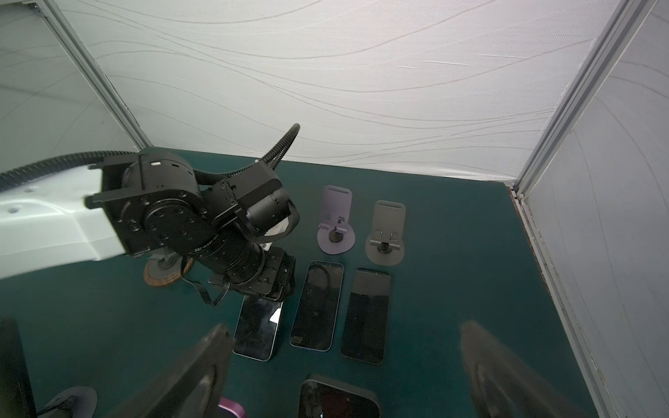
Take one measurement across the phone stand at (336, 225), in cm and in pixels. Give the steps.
Physical span ≈ 13.8 cm
Opposite edges: (336, 186), (336, 254)
Span in the image = 254 − 186 = 68 px
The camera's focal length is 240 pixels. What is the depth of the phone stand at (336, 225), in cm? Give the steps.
Distance from the camera = focal length × physical span / span in the image = 240 × 13.8 / 68 = 48.7 cm
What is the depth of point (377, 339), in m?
0.38
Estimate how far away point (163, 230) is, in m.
0.21
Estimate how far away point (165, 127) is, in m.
0.75
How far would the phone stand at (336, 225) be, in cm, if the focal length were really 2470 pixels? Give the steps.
Distance from the camera = focal length × physical span / span in the image = 2470 × 13.8 / 68 = 501.3 cm
